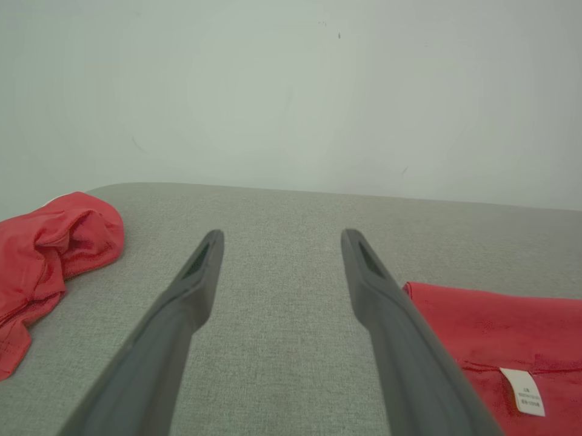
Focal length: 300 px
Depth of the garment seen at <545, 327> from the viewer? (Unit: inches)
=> Estimated at 9.3 in.
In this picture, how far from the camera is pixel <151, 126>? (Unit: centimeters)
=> Roughly 58.6 cm.
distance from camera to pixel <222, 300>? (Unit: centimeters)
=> I'd say 25.7 cm.
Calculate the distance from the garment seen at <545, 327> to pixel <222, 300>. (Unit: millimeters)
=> Estimated: 272 mm.
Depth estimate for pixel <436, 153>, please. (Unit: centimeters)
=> 62.9 cm.
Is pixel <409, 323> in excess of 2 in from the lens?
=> Yes
